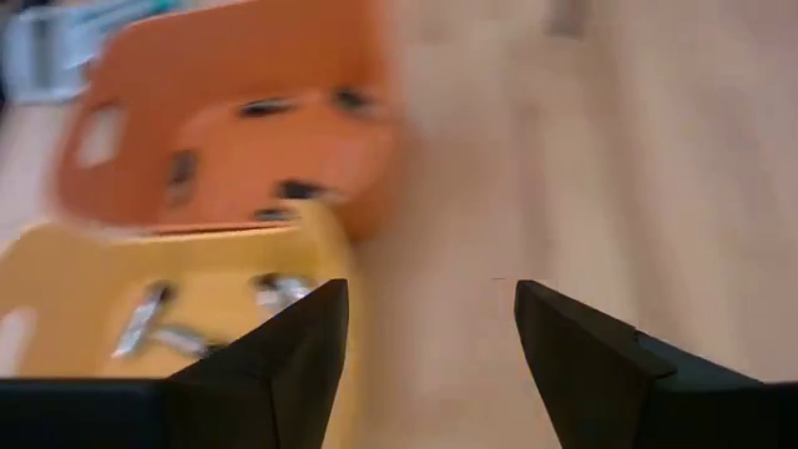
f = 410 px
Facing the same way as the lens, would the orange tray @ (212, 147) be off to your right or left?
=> left
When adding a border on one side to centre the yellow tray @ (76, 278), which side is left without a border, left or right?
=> right
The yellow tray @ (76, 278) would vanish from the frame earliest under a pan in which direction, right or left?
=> right
